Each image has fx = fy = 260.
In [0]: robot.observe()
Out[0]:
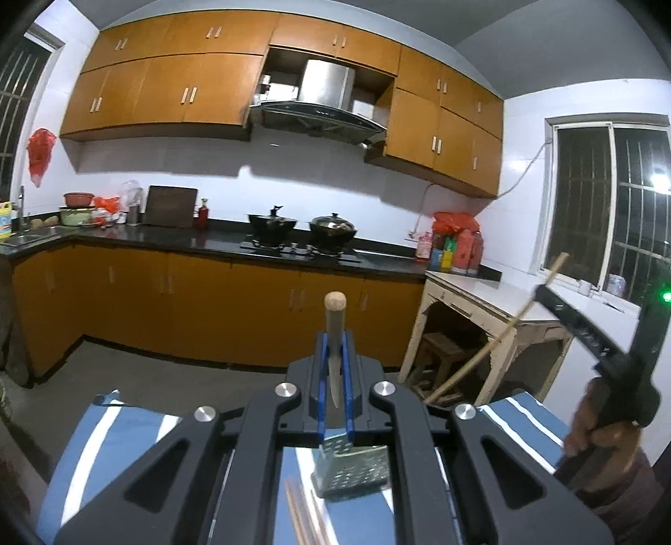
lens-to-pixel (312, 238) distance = 171 centimetres
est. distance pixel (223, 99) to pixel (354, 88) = 104 centimetres
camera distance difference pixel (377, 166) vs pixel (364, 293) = 38 centimetres
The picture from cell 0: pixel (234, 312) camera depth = 137 centimetres
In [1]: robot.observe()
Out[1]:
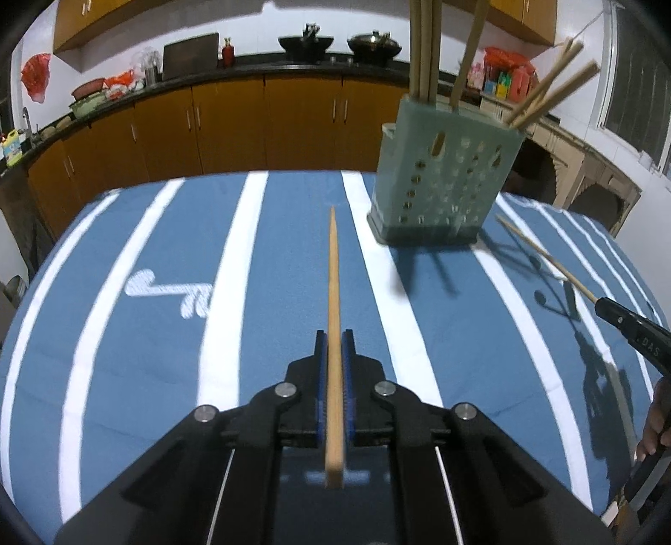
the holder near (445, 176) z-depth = 20 centimetres
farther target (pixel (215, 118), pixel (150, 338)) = pixel (215, 118)
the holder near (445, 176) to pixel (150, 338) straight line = 28 centimetres
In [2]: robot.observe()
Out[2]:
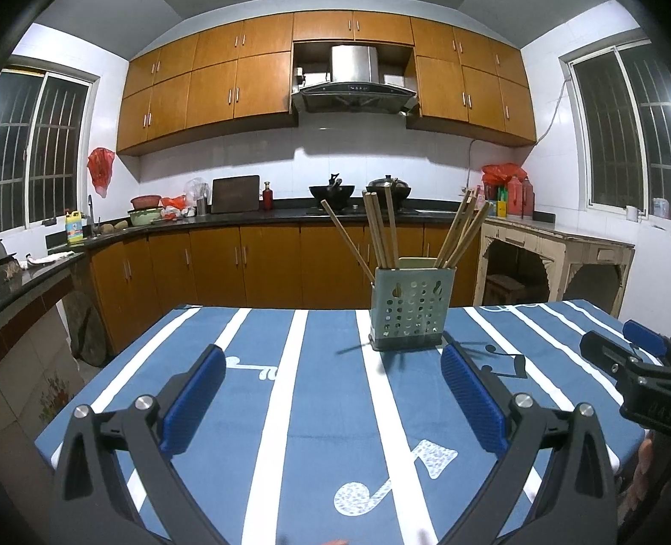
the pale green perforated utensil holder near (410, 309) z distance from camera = 40 centimetres
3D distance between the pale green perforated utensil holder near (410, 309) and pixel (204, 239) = 149 centimetres
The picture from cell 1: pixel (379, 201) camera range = 25 centimetres
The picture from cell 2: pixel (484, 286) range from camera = 151 centimetres
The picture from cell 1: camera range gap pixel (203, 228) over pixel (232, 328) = 8 centimetres
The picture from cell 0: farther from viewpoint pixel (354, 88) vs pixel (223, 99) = pixel (354, 88)
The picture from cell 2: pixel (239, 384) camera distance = 32 centimetres
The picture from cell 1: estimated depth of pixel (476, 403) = 15 centimetres
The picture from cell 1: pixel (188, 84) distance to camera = 88 centimetres
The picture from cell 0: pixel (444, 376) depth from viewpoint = 129 centimetres
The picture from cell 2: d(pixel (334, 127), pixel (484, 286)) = 162 centimetres
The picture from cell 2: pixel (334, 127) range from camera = 186 centimetres
